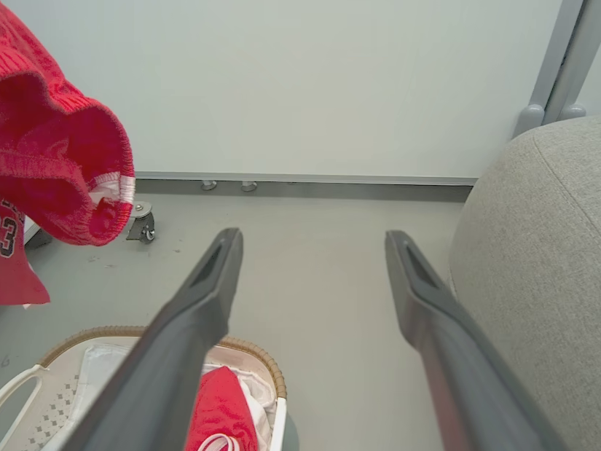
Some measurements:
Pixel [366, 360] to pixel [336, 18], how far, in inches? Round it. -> ~21 in
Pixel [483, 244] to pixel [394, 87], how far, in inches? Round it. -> ~14 in
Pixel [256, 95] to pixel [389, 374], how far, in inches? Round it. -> ~21 in
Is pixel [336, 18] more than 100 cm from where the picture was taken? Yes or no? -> no
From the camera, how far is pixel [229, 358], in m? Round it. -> It's about 0.42 m away.
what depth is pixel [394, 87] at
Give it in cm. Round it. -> I'd say 62 cm.
